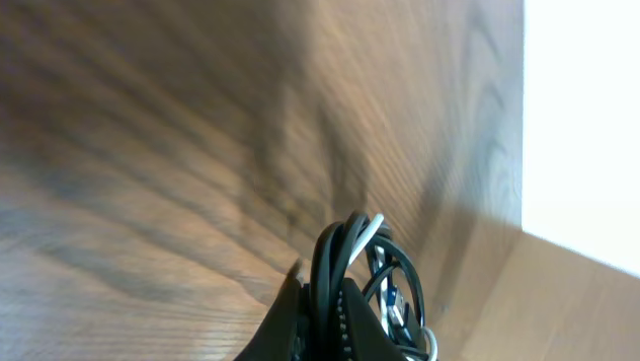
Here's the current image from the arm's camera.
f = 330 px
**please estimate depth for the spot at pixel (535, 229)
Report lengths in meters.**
~0.885 meters

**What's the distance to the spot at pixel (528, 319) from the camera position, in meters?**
~0.853 meters

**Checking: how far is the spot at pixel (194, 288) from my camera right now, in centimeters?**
~14.2 centimeters

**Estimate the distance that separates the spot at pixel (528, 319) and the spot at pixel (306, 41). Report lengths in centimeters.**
~99.7 centimeters

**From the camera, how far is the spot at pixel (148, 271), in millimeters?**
~123 millimeters

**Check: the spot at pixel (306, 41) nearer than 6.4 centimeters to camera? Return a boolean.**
false

